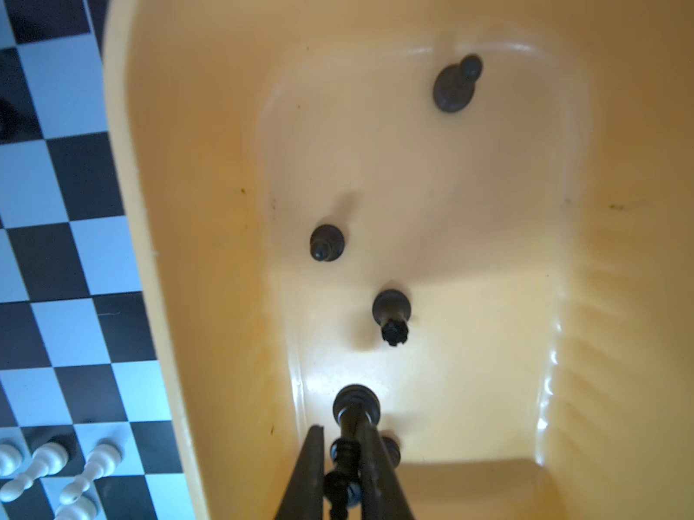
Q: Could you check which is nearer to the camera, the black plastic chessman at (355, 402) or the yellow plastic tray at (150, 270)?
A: the yellow plastic tray
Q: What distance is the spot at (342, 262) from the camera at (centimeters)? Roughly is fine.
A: roughly 14cm
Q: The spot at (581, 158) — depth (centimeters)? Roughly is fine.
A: roughly 12cm
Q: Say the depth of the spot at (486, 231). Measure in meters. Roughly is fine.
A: roughly 0.13m
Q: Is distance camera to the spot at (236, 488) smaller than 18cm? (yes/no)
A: yes
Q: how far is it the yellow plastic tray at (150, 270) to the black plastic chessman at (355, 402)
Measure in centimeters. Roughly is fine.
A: roughly 8cm
